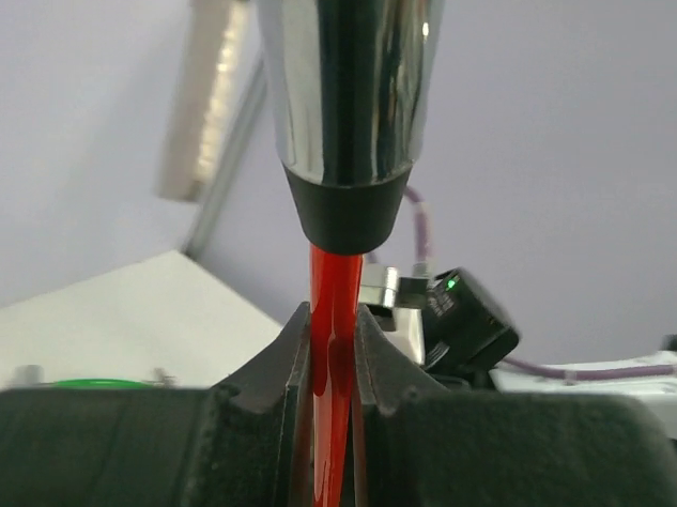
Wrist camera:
[request] Give me the range from the camera to the spot at (276,398). (in inches) Use a full sentence.
[reply] The depth at the spot at (276,398) is 2.6 inches.
[request] Next: the spot at (589,355) or the spot at (396,168), which is closer to the camera? Use a full sentence.
[reply] Out of the spot at (589,355) and the spot at (396,168), closest to the camera is the spot at (396,168).
[request] Please report the distance between the lens and the spot at (288,313). (in inches) Use a full sentence.
[reply] The picture puts the spot at (288,313) at a depth of 36.2 inches.
[request] What is the distance between the camera and the spot at (441,308)? (in inches) Use a full sentence.
[reply] In camera coordinates, the spot at (441,308) has a depth of 11.5 inches.
[request] Estimate the distance between the camera and the spot at (571,32). (in inches) Use a full sentence.
[reply] The picture puts the spot at (571,32) at a depth of 24.2 inches.
[request] Where along the depth axis is the spot at (603,35), counting from the camera? (in inches) Use a full sentence.
[reply] Relative to the camera, the spot at (603,35) sits at a depth of 23.7 inches.
